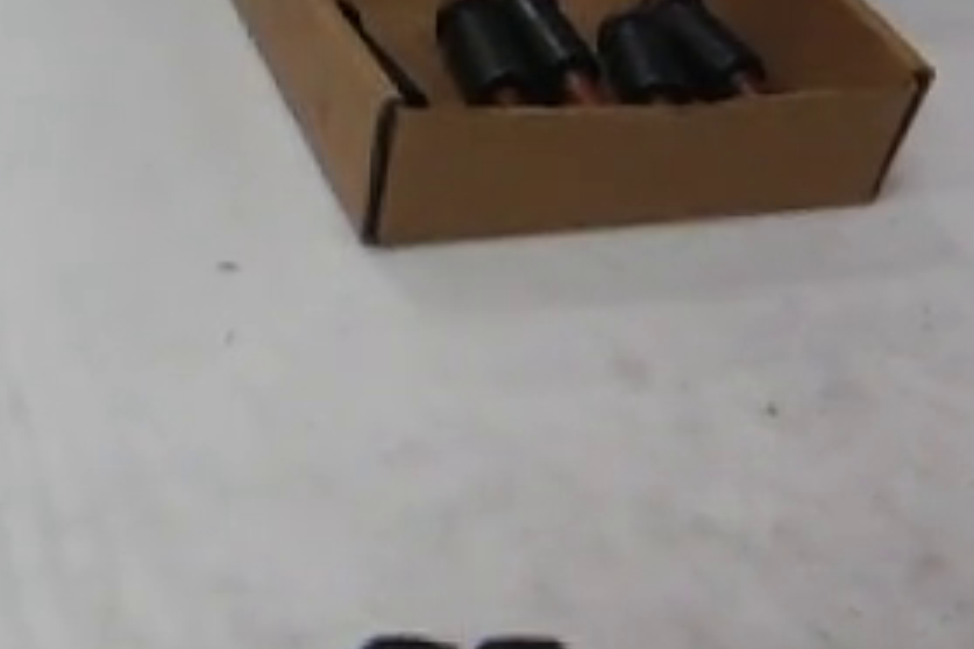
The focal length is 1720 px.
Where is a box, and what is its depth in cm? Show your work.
Pixel: (623, 162)
Edges: (246, 27), (891, 27)
Size in the image = 891 - 246 = 645 px
True size ≈ 17.3 cm
Depth = focal length × true size / size in the image = 1720 × 17.3 / 645 = 46.1 cm
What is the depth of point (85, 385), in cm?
35.3
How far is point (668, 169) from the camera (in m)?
0.43
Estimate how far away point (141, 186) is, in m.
0.41
